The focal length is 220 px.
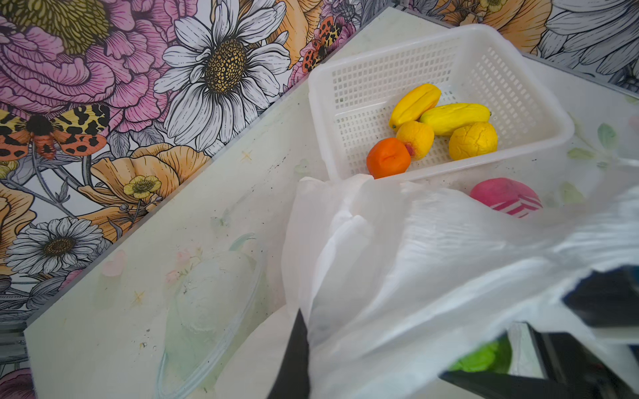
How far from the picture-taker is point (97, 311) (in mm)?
426

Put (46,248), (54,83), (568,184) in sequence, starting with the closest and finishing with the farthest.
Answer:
(54,83) < (568,184) < (46,248)

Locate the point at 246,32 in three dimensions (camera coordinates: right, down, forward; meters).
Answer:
(-0.126, -0.291, 0.438)

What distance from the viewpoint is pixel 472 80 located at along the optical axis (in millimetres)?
452

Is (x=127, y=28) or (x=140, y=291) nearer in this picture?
(x=127, y=28)

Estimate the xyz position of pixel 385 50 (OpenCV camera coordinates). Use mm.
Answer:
(140, -251, 425)

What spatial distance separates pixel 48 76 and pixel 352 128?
48.0cm

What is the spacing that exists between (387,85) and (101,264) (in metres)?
0.691

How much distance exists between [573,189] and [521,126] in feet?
0.443

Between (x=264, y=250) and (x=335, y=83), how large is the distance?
339mm

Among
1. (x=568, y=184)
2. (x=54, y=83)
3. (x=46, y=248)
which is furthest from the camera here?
(x=46, y=248)

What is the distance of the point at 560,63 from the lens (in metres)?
0.529

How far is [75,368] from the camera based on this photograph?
391 mm

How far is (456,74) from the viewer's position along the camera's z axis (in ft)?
1.555

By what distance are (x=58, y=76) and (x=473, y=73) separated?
2.244 ft

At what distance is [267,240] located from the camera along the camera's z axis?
42.9 centimetres

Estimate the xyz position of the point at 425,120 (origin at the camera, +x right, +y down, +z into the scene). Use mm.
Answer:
(212, -124, 418)

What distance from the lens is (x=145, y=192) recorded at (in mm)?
487

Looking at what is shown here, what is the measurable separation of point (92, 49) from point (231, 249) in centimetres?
34.6

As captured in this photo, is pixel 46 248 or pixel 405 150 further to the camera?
pixel 46 248

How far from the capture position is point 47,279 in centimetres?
44.9

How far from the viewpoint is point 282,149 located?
508 millimetres
